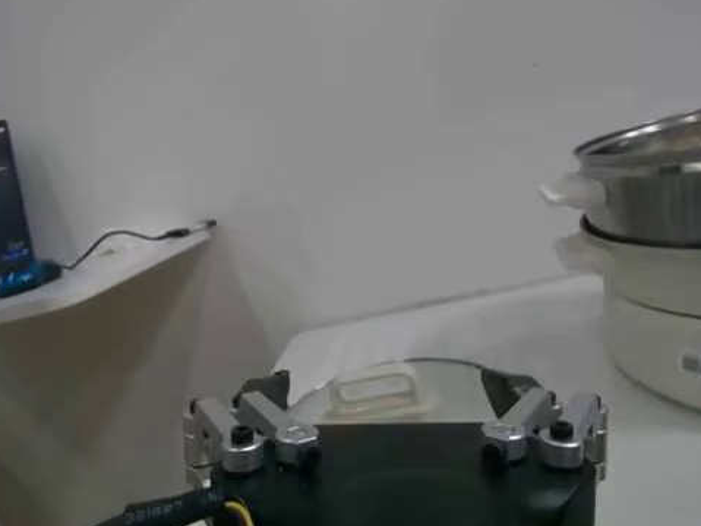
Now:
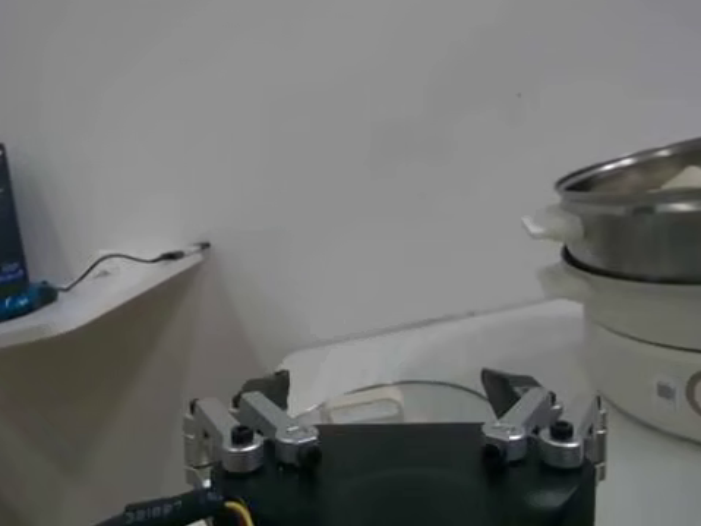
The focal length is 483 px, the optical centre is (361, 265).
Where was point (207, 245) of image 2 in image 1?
[213, 223]
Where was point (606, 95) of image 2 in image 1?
[626, 64]
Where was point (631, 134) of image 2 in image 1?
[651, 104]
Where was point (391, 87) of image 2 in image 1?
[401, 57]
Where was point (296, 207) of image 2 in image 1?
[303, 183]
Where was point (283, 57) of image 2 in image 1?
[289, 27]
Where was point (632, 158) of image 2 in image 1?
[657, 125]
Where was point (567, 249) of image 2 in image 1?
[586, 218]
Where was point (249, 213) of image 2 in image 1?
[256, 189]
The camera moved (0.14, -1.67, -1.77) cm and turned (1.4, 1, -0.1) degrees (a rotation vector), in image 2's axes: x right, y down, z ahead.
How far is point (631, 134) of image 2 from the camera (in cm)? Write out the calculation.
Match in image 1: (651, 104)
Lens distortion: small
With the camera's turn undone = (651, 104) rotated by (-1.4, -1, 0.1) degrees = (638, 119)
Parallax in y = 119 - 134 = -15 px
Pixels from centre = 119 - 265 = -146 px
Depth = (focal length × move down - pixels from centre × move ahead) / parallax = (483 × (-1.67) - (-146) × (-1.77)) / (-15) = (-806.61 - 258.42) / (-15) = -1065.03 / (-15) = 71.0 cm
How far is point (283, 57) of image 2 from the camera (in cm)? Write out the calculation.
Match in image 1: (289, 27)
Lens distortion: small
With the camera's turn undone = (289, 27) rotated by (-1.4, -1, 0.1) degrees = (282, 41)
Parallax in y = 41 - 57 = -16 px
Pixels from centre = 41 - 265 = -224 px
Depth = (focal length × move down - pixels from centre × move ahead) / parallax = (483 × (-1.67) - (-224) × (-1.77)) / (-16) = (-806.61 - 396.48) / (-16) = -1203.09 / (-16) = 75.2 cm
